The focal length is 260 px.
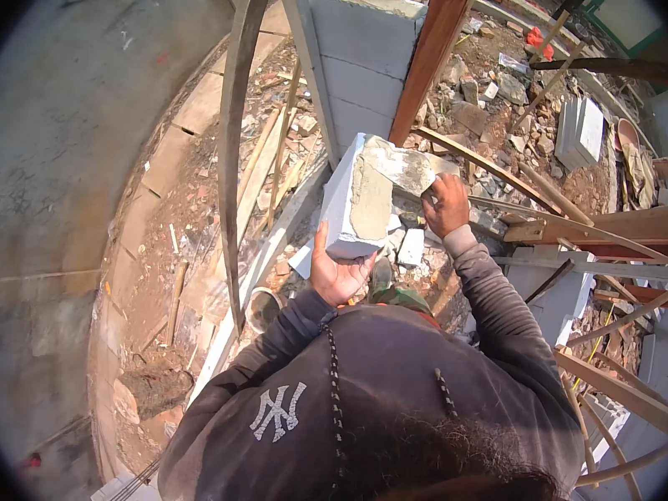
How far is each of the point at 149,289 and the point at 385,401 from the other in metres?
2.220

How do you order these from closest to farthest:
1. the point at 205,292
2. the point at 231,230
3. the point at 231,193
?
the point at 231,193
the point at 231,230
the point at 205,292

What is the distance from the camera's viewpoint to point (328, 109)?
77.6 cm

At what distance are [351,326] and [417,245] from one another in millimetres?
1134

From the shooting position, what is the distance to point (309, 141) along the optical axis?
1646 millimetres

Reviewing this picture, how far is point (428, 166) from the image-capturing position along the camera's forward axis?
0.430 meters

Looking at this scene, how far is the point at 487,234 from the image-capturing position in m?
1.298

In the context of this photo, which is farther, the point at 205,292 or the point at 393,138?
the point at 205,292

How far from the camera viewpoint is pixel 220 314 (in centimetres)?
149.2

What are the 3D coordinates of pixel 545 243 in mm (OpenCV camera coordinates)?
(952, -35, 871)

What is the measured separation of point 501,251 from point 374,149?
1293mm

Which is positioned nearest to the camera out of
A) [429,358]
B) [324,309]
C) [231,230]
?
[429,358]

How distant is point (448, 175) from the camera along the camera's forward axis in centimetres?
45.6

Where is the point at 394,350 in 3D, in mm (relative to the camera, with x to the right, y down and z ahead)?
(72, 120, 287)

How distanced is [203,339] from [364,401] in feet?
5.816

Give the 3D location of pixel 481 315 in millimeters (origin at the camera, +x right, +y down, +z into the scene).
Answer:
(271, 121, 409)

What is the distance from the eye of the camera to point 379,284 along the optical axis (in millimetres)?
1316

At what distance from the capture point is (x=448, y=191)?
1.452 feet

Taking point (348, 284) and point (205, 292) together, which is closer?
point (348, 284)

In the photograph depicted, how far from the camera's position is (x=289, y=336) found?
409 millimetres

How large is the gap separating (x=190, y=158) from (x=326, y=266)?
1920 mm

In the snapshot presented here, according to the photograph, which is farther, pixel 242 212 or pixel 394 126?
pixel 242 212

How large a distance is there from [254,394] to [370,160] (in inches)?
15.03
